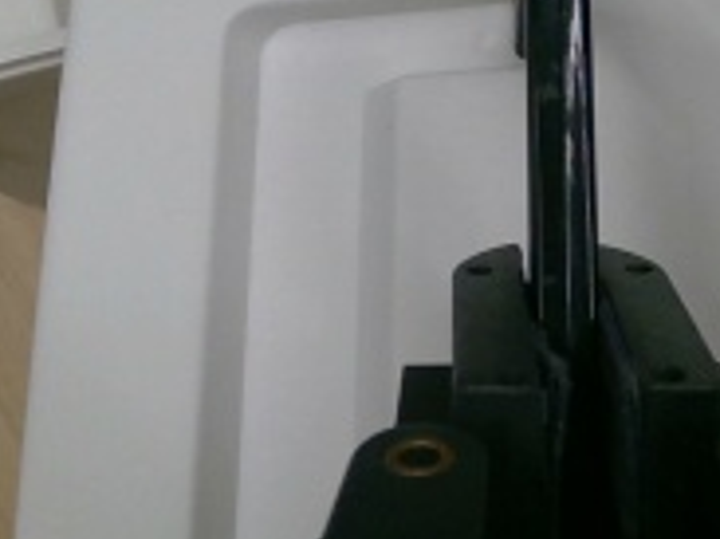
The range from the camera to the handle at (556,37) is 0.085 meters.
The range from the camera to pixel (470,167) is 0.152 meters.
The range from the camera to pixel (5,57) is 0.260 meters.
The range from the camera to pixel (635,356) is 0.076 meters.
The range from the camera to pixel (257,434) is 0.148 meters.
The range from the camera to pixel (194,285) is 0.151 meters.
